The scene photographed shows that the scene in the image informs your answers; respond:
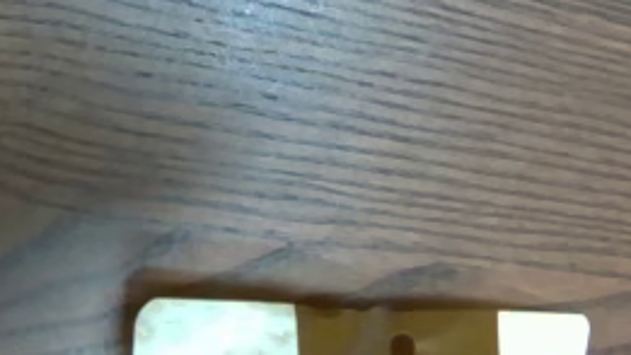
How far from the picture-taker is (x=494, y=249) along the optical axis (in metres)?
0.249

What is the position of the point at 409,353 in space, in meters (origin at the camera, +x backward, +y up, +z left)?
(-0.226, -0.050, -0.026)

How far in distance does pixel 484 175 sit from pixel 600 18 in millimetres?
58

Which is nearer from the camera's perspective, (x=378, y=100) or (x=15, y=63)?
(x=15, y=63)

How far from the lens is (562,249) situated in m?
0.258

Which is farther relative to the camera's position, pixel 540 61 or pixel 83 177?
pixel 540 61

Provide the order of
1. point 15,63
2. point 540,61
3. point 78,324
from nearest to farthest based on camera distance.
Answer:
point 15,63, point 78,324, point 540,61

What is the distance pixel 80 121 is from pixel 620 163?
167mm

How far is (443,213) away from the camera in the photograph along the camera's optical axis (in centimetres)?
24.0

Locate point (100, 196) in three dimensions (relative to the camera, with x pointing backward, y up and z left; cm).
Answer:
(-20.5, -0.5, 5.7)

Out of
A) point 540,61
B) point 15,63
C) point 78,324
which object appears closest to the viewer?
point 15,63

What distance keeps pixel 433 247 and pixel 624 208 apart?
2.67 inches

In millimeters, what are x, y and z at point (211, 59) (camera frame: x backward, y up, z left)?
(-205, 31, 28)

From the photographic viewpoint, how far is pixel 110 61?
19.7cm

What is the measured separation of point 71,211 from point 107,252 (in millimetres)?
15

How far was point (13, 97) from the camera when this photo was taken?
0.191 meters

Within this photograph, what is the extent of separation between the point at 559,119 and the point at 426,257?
5.8cm

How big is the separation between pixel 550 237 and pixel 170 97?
12.9cm

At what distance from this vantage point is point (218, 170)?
21.4 cm

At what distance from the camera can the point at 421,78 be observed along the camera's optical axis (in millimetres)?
226

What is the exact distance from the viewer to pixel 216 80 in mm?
207

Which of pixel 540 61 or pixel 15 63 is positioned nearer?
pixel 15 63

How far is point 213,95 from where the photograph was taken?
8.18 inches
